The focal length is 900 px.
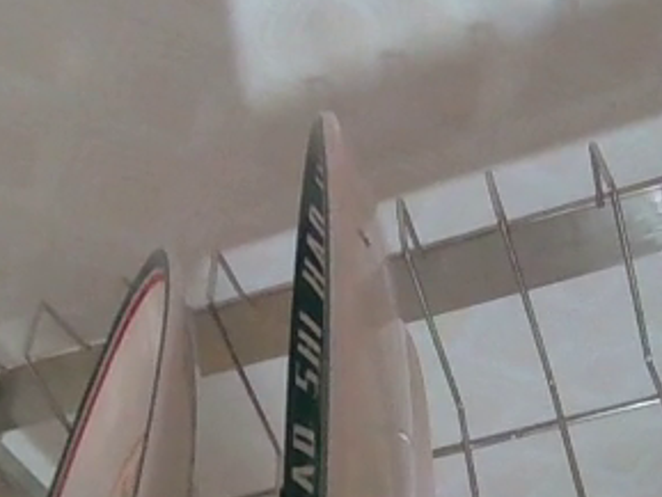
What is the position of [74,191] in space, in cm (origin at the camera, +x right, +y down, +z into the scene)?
(-9.4, -2.1, 34.2)

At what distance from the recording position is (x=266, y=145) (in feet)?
1.10

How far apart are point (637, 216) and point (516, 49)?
8.0 cm

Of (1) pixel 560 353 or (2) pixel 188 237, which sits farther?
(1) pixel 560 353

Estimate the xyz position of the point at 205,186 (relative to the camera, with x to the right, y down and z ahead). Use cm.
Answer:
(-4.7, -2.3, 34.4)

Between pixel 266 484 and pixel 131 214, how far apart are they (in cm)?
18.3

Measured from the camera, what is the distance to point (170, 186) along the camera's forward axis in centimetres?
34.3

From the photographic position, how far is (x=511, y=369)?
424 millimetres

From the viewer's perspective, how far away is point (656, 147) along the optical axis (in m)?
0.35

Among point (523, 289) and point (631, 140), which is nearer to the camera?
point (523, 289)

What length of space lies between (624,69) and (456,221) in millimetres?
86

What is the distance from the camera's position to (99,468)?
251 millimetres

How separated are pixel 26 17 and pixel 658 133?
0.23 m

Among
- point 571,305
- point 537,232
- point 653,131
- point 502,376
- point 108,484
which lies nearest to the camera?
point 108,484

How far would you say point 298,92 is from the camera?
323 mm

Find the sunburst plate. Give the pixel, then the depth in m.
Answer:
[111, 454], 0.247 m

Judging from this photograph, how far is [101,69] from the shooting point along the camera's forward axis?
1.025 feet

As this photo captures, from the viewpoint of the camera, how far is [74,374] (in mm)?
308
